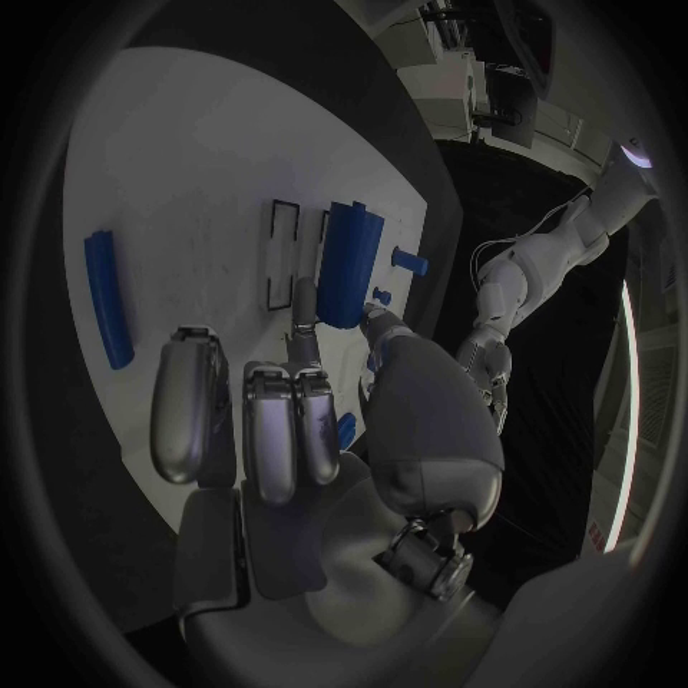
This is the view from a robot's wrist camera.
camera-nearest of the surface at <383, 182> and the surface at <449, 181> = surface at <383, 182>
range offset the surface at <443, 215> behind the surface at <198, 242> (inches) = 11.2
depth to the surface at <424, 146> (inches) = 8.5
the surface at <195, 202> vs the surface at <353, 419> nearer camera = surface at <195, 202>
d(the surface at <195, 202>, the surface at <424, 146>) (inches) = 12.1
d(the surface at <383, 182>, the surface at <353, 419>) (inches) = 10.5
